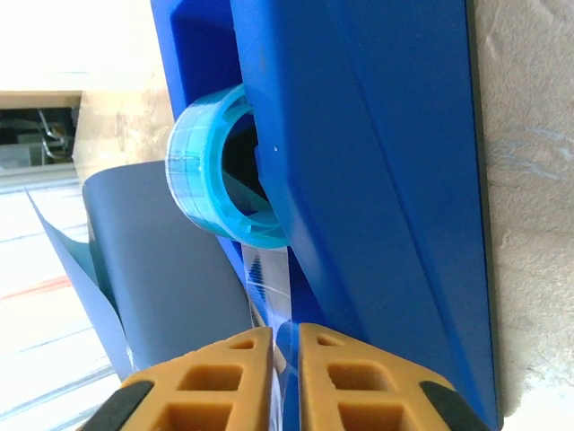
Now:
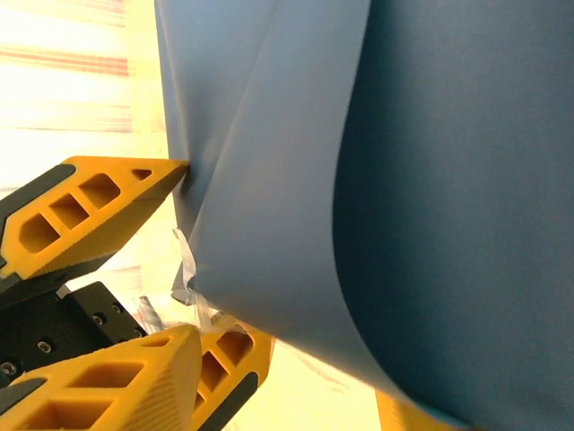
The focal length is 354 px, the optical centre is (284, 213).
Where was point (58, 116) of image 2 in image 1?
[55, 329]
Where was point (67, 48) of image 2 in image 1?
[54, 274]
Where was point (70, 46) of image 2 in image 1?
[56, 272]
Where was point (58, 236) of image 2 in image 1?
out of view
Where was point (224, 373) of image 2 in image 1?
out of view
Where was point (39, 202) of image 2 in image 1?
out of view
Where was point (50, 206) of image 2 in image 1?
out of view
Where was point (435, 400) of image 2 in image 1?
on the gripper
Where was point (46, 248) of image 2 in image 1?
out of view
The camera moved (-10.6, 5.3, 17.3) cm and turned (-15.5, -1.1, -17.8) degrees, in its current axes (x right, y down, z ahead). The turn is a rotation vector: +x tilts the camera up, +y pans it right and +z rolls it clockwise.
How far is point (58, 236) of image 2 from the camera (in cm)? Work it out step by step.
Match in image 1: out of view, so can't triangulate
Estimated depth ~ 12.0 cm
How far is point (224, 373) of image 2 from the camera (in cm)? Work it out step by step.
Match in image 1: out of view, so can't triangulate
Estimated depth ~ 12.0 cm
